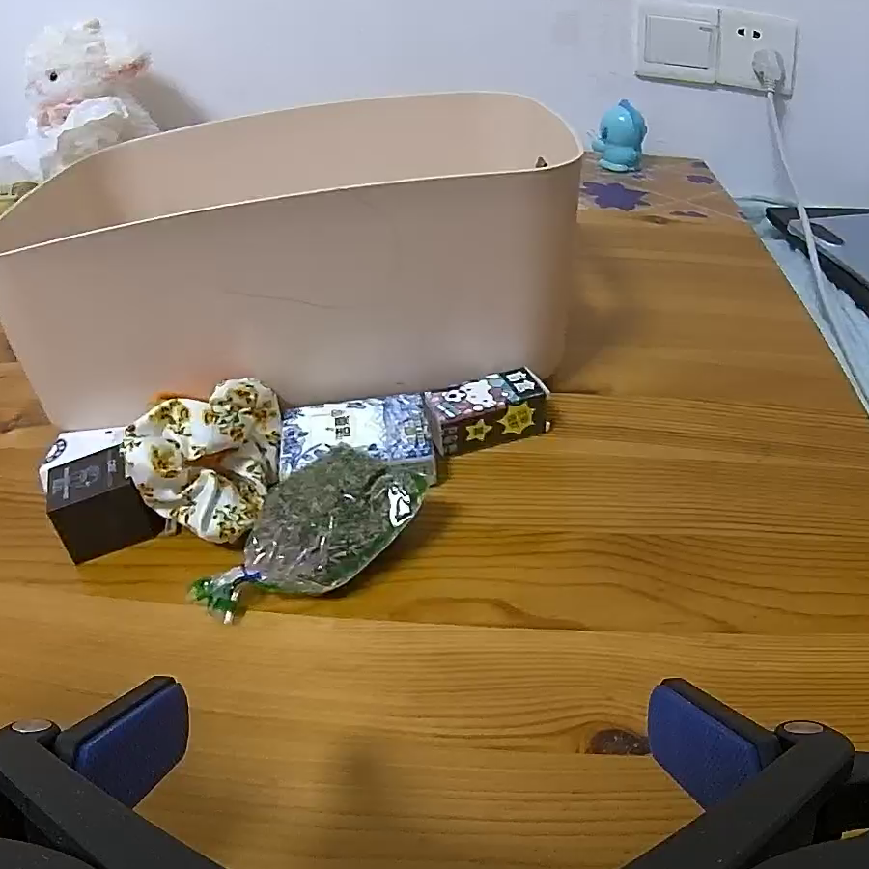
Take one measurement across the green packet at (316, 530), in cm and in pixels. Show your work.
Actual size ≈ 8.3 cm
Opposite edges: (225, 622), (384, 463)
Apparent size = √((384 - 225)² + (622 - 463)²) = 225 px
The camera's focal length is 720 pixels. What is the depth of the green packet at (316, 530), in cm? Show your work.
Distance = focal length × actual size / apparent size = 720 × 8.3 / 225 = 26.6 cm
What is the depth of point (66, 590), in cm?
27.4
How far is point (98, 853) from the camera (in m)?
0.060
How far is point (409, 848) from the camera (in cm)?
19.0
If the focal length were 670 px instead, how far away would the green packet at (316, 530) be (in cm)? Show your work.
Distance = focal length × actual size / apparent size = 670 × 8.3 / 225 = 24.7 cm
